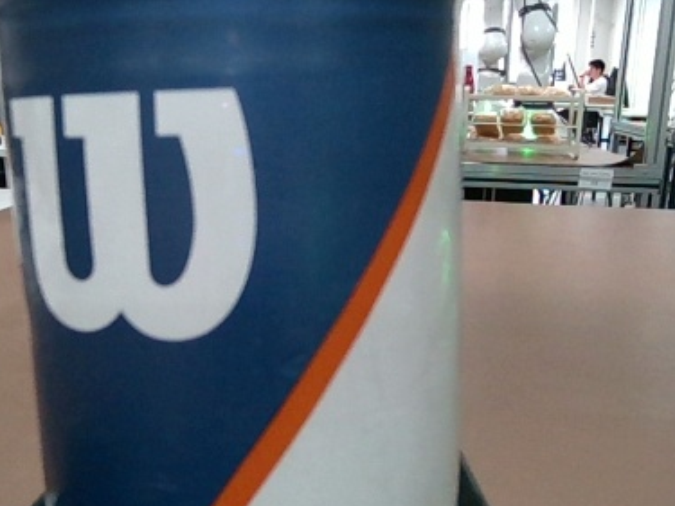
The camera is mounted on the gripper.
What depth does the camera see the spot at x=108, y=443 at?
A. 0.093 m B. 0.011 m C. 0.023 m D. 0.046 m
A.
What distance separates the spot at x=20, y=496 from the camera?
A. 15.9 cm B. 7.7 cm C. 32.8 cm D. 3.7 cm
C.
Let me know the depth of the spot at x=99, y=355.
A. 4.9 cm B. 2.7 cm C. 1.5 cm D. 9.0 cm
D.
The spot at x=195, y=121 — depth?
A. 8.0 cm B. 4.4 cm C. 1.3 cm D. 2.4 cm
A.
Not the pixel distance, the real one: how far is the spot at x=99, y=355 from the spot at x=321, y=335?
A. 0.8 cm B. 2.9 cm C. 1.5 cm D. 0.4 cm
B.
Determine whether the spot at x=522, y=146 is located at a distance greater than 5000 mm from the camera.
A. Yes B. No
B.
